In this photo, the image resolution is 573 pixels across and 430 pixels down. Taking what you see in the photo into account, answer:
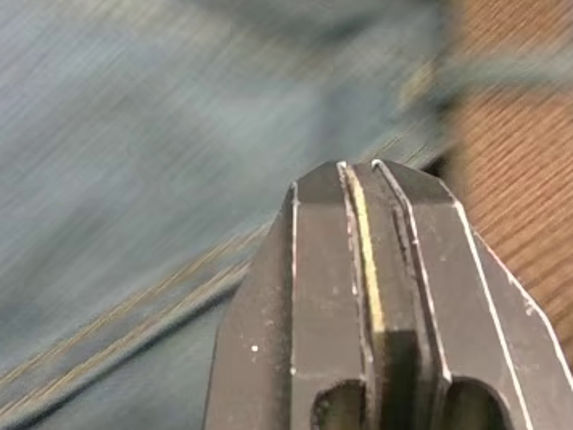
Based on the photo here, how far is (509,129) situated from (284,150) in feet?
0.22

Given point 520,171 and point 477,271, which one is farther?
point 520,171

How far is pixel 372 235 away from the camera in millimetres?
69

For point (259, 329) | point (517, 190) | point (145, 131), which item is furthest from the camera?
point (145, 131)

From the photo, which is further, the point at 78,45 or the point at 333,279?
the point at 78,45

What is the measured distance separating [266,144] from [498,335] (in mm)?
127

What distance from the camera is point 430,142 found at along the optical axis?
0.16m

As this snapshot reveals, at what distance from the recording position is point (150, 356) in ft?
0.47

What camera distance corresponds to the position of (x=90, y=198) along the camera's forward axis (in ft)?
0.53

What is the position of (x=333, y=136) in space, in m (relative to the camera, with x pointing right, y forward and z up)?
(0.014, 0.184, 0.023)

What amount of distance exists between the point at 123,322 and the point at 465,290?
0.10 meters

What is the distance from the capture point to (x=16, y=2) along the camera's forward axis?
19.9cm

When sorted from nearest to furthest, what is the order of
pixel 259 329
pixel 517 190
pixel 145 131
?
pixel 259 329 < pixel 517 190 < pixel 145 131

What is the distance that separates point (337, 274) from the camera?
0.07m

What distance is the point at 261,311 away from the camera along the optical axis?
0.06 metres

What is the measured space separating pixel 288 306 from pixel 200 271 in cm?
9.4

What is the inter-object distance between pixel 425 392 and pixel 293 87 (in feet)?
0.48

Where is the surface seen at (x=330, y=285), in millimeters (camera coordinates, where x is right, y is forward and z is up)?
(4, 64, -7)

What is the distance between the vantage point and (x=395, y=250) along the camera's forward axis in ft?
0.22

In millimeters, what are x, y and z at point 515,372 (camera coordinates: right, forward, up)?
(21, 58, -14)

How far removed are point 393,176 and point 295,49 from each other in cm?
13.4

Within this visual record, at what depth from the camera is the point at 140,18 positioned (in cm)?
20.0
